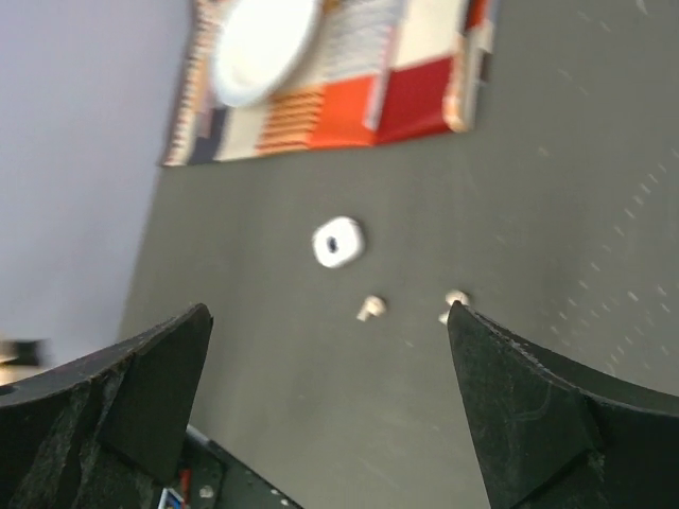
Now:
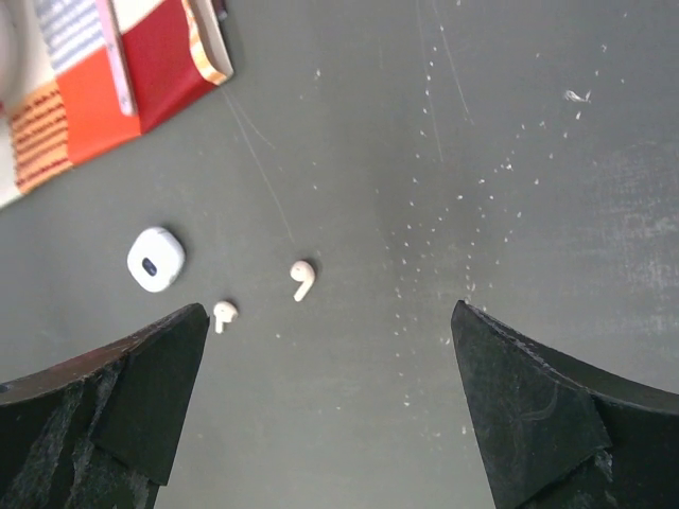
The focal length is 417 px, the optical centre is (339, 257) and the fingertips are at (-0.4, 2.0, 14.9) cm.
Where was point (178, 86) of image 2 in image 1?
[418, 121]
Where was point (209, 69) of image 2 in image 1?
[453, 118]
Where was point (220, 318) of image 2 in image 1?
[368, 308]
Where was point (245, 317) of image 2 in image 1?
[390, 318]
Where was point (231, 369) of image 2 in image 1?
[356, 354]
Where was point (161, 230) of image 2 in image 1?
[353, 222]
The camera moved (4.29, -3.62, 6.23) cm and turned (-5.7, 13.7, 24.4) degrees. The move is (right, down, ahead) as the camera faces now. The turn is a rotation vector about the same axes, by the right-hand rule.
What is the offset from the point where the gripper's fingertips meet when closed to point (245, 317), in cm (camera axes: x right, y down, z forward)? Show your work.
Match in image 1: (390, 318)
Lens distortion: small
Corrected for the turn = (390, 318) rotated by (5.7, -13.7, -24.4) degrees = (304, 272)
Parallax in x = 304 - 245 = 59 px
Pixels from centre = 304 - 339 = -35 px
Depth = (focal length * move right - pixels from centre * move ahead) / parallax = (417 * 4.29 - (-35) * 6.23) / 59 = (1788.93 - (-218.05)) / 59 = 2006.98 / 59 = 34.0 cm
Right of the camera = (x - centre x) * depth / focal length = (245 - 339) * 34.0 / 417 = -7.7 cm
Down from the camera = (y - centre y) * depth / focal length = (317 - 257) * 34.0 / 417 = 4.9 cm
From the fingertips = (right, down, depth) - fingertips = (-7.7, 4.9, 34.0) - (-0.4, 2.0, 14.9) = (-7.3, 2.9, 19.1) cm
Between the fingers? no
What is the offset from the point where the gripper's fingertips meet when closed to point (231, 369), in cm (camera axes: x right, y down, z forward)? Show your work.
Match in image 1: (356, 354)
Lens distortion: small
Corrected for the turn = (356, 354) rotated by (5.7, -13.7, -24.4) degrees = (289, 318)
Parallax in x = 289 - 231 = 58 px
Pixels from centre = 289 - 339 = -50 px
Depth = (focal length * move right - pixels from centre * move ahead) / parallax = (417 * 4.29 - (-50) * 6.23) / 58 = (1788.93 - (-311.5)) / 58 = 2100.43 / 58 = 36.2 cm
Right of the camera = (x - centre x) * depth / focal length = (231 - 339) * 36.2 / 417 = -9.4 cm
Down from the camera = (y - centre y) * depth / focal length = (369 - 257) * 36.2 / 417 = 9.7 cm
From the fingertips = (right, down, depth) - fingertips = (-9.4, 9.7, 36.2) - (-0.4, 2.0, 14.9) = (-9.0, 7.7, 21.3) cm
Between the fingers? no
